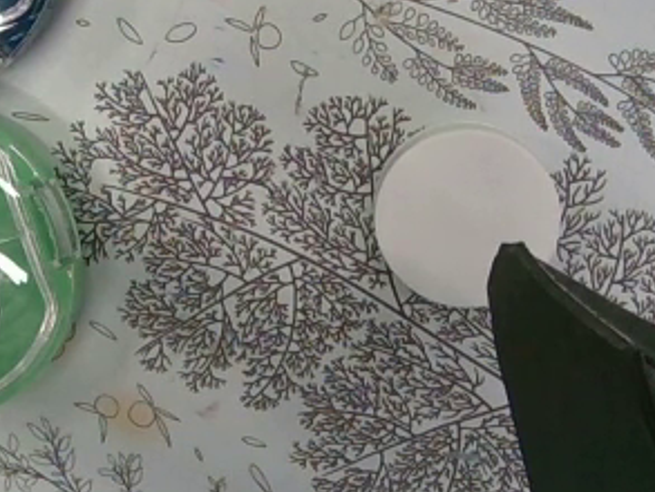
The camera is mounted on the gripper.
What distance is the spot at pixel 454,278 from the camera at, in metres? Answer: 0.19 m
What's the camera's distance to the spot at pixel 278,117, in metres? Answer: 0.20 m
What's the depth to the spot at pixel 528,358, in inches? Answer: 5 in
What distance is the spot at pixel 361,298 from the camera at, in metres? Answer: 0.21 m
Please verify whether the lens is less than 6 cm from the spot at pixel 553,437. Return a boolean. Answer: False
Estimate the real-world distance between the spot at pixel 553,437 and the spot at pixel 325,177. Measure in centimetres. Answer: 9 cm
